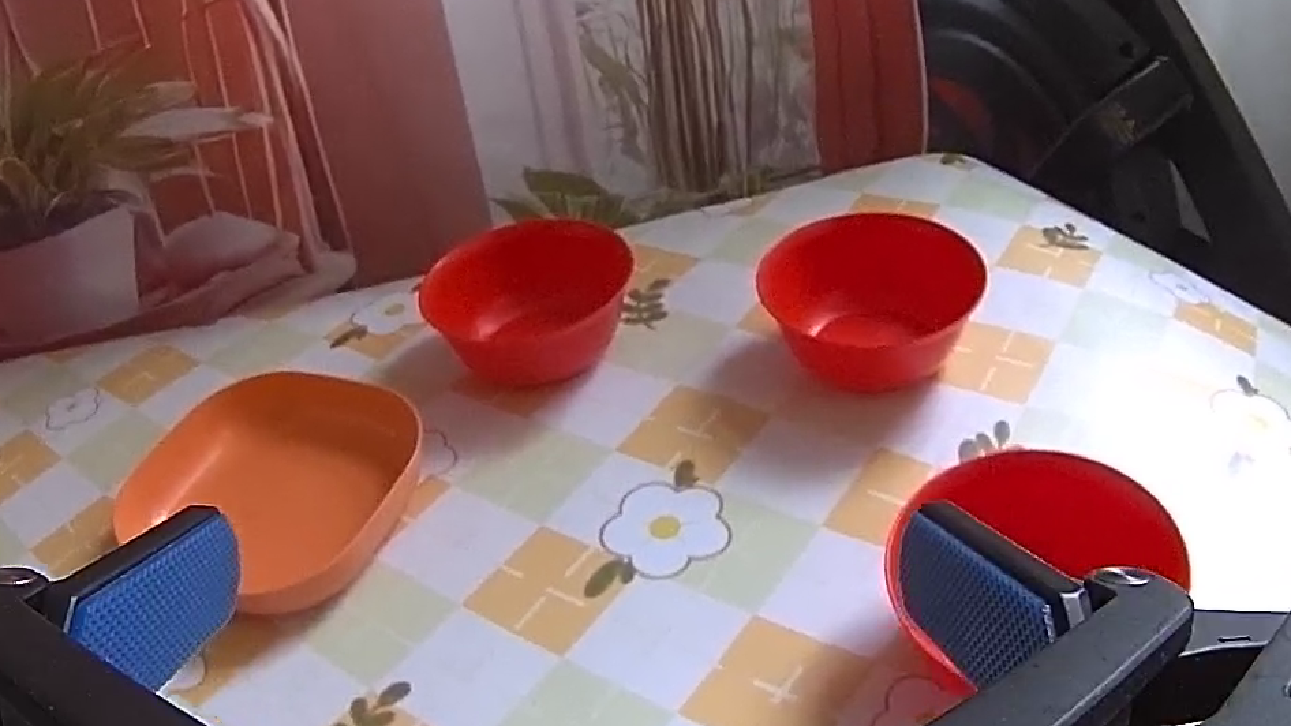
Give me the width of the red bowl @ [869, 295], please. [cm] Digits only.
11.6
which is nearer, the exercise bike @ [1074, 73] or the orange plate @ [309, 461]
orange plate
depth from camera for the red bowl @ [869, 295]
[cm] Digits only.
55.9
